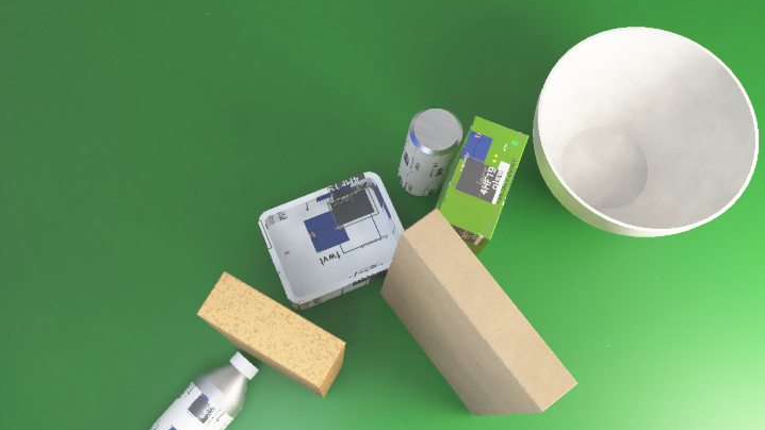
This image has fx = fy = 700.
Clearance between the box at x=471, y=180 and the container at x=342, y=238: 0.6 centimeters
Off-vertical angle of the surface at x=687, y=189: 33°
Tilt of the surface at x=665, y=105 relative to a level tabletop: 58°
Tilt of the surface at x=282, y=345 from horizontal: 0°
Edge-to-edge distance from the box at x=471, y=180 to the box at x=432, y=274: 1.2 centimeters
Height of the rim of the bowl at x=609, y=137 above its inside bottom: 11.8 centimeters
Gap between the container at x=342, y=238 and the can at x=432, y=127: 2.6 centimeters
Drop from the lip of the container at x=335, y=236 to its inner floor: 3.4 centimeters
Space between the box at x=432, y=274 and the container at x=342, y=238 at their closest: 0.7 centimeters
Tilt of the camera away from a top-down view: 17°
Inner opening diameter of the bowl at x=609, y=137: 21.8 centimeters
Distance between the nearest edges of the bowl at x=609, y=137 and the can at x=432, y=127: 7.9 centimeters
